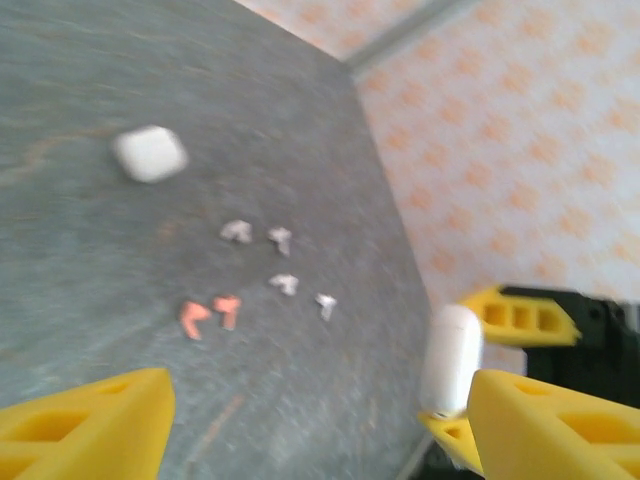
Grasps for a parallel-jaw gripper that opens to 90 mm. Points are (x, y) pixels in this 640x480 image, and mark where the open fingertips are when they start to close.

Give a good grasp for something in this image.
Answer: [[129, 127], [165, 189]]

